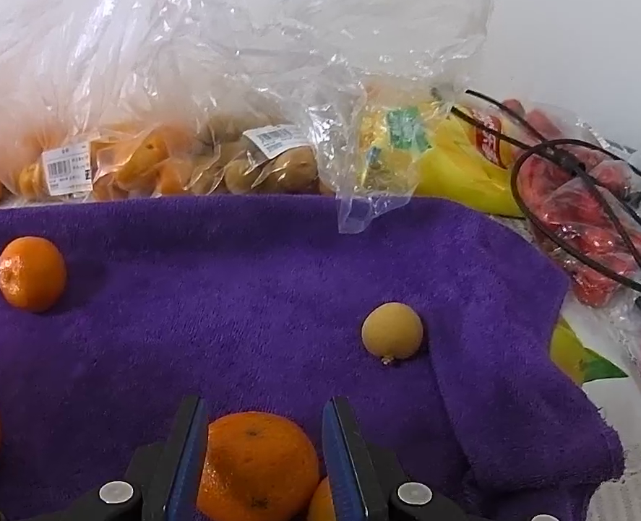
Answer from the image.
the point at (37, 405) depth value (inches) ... 6.3
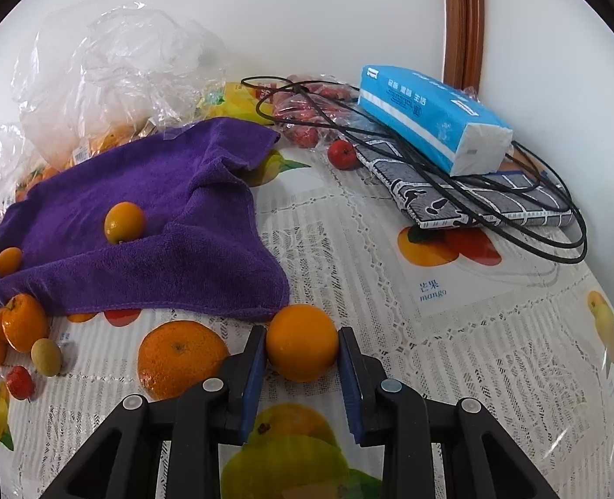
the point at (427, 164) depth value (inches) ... 8.1
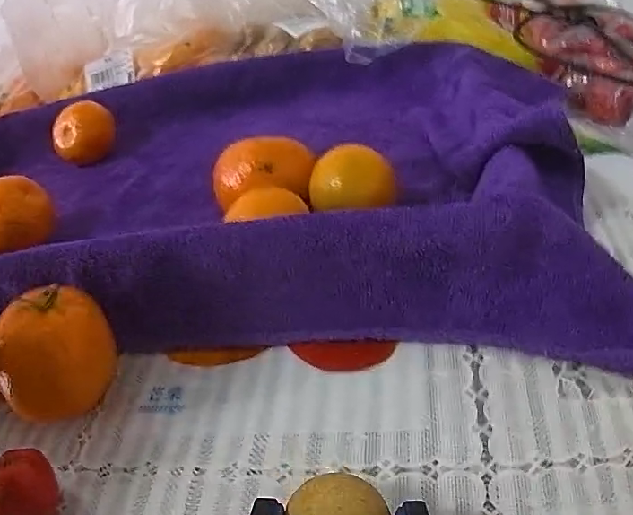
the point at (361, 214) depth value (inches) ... 6.4
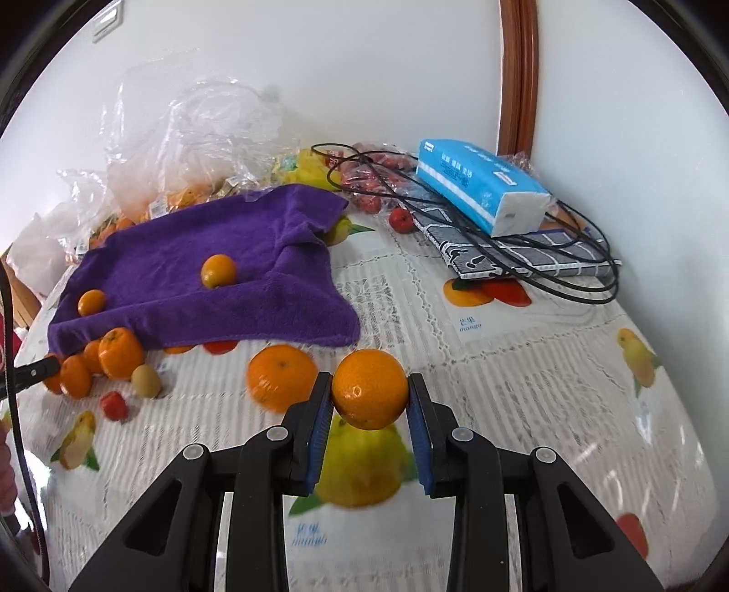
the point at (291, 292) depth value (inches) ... 7.2
